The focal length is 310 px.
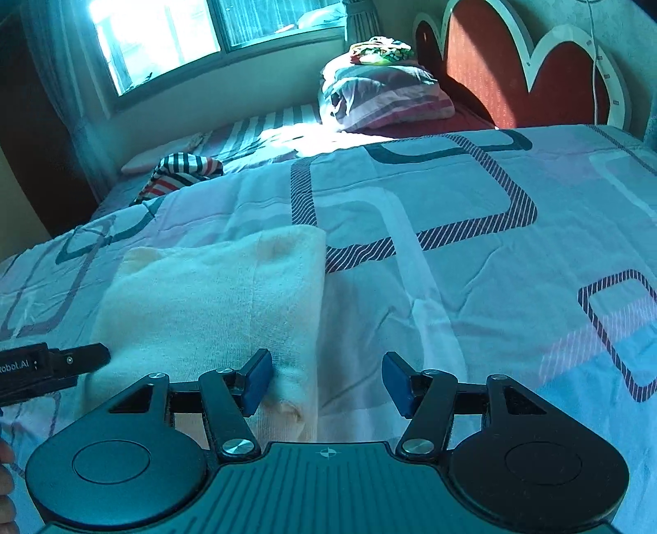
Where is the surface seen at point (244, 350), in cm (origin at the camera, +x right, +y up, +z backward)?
(-4.6, -3.7, -16.2)

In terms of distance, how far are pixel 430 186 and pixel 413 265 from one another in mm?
120

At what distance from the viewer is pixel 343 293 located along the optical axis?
0.755 ft

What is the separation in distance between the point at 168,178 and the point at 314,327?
87.8 centimetres

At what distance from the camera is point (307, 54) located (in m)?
1.433

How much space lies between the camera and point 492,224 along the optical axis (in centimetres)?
24.6

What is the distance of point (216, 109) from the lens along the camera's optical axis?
1578 millimetres

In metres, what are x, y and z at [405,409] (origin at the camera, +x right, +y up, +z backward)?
(0.026, -0.043, -0.096)

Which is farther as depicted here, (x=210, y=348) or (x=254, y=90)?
(x=254, y=90)

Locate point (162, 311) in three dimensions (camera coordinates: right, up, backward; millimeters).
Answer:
(-117, -19, -193)

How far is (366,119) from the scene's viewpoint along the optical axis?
3.524 ft

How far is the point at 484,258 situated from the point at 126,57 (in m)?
2.404

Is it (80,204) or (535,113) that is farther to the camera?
(80,204)

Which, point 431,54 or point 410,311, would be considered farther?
point 431,54

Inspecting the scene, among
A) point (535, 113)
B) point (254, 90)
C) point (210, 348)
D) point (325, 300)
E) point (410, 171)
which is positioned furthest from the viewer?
point (254, 90)

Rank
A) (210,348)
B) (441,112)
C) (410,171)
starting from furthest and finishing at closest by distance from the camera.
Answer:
(441,112)
(410,171)
(210,348)

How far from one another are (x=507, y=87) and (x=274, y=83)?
4.319 feet

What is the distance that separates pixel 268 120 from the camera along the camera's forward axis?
149.0 centimetres

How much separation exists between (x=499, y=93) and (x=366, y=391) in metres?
1.196

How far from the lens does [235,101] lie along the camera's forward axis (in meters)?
1.569

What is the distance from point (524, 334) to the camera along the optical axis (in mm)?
172

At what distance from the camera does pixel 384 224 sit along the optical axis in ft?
0.895
